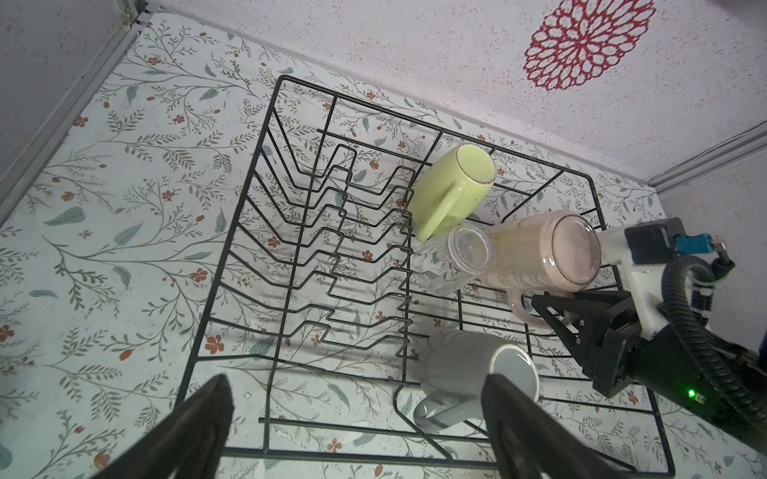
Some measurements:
Q: Would a rightward sideways sweep of the gripper, in the camera's view, be the direction that could clip the yellow-green mug located at (454, 185)?
A: yes
Q: If grasping right here misses the grey mug located at (464, 355), should the retry be further to the left or right in the camera view?
A: right
Q: Suppose the grey mug located at (464, 355) were carried across to the other side of the gripper. Would the gripper then be to the right of it, as the camera sees it?
A: yes
